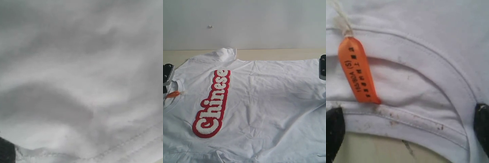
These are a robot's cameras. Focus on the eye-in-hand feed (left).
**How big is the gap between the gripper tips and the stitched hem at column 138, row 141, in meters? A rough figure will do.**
Around 0.03 meters, I'd say.

